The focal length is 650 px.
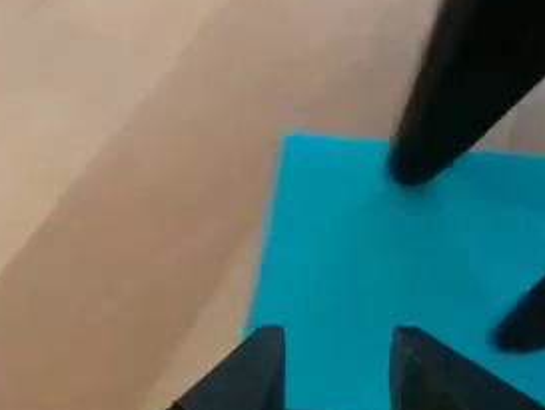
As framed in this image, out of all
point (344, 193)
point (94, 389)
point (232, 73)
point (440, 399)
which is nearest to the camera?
point (440, 399)

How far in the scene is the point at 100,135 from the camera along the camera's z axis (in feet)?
0.58

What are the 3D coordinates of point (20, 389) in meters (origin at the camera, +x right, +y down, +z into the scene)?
(-0.054, 0.039, 0.136)

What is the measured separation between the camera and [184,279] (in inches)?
5.98

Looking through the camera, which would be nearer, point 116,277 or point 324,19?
point 116,277

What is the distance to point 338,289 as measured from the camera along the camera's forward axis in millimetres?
149

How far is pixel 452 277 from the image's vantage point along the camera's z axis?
0.496 ft

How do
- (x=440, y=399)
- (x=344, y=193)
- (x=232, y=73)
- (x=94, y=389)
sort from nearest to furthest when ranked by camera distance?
(x=440, y=399)
(x=94, y=389)
(x=344, y=193)
(x=232, y=73)

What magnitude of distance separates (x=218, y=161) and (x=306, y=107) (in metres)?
0.03

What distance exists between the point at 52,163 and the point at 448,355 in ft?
0.40

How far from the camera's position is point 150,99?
18.6 centimetres

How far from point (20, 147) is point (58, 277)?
4.4 centimetres

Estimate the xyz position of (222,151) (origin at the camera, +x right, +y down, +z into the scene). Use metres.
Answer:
(-0.013, -0.014, 0.175)

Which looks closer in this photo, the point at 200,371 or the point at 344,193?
the point at 200,371

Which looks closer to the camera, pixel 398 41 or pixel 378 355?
pixel 378 355

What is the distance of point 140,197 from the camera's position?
16.6 cm

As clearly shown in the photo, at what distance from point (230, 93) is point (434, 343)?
0.11 meters

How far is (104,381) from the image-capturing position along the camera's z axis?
0.449ft

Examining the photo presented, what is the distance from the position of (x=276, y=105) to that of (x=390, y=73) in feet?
0.12

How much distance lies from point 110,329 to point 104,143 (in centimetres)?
5.6

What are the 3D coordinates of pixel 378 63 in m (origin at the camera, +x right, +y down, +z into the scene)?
(0.031, -0.042, 0.194)

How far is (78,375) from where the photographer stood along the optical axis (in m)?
0.14

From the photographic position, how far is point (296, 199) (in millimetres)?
164
